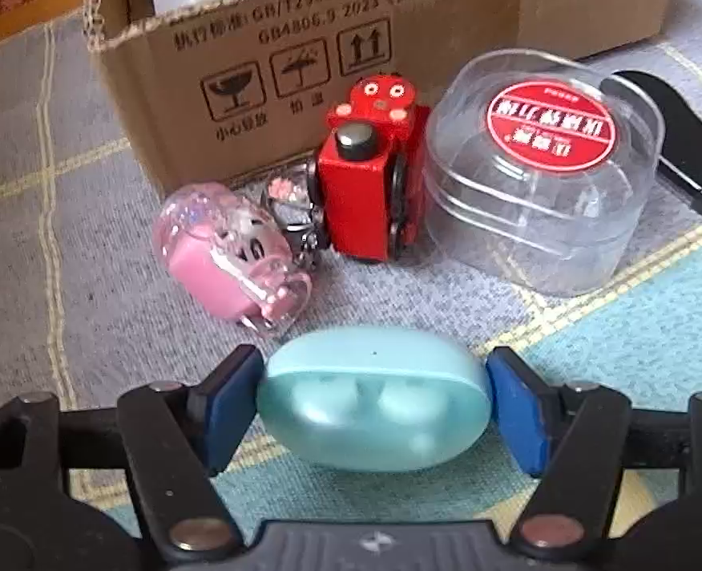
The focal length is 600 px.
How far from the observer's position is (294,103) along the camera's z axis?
202 mm

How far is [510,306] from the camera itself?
0.611 feet

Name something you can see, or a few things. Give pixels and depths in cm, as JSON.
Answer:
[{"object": "teal case", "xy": [376, 408], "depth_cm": 13.2}, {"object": "box", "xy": [384, 30], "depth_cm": 19.2}]

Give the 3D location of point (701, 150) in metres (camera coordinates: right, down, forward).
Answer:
(0.136, -0.049, 0.198)

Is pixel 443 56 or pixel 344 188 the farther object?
pixel 443 56

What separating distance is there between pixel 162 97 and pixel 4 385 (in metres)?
0.11

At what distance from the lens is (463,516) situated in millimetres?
151

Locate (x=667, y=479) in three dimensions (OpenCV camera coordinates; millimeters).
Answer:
(88, 58, 147)

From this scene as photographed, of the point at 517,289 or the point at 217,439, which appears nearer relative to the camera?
the point at 217,439

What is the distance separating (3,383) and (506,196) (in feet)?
0.58

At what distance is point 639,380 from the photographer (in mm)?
167

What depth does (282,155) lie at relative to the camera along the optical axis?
8.64 inches

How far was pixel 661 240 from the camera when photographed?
7.64 inches

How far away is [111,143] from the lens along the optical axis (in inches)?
9.72

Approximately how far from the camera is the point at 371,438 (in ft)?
0.44

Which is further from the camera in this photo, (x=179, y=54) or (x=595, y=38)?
(x=595, y=38)

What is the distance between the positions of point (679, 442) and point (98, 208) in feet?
0.70

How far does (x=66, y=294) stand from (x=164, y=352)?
0.162 ft
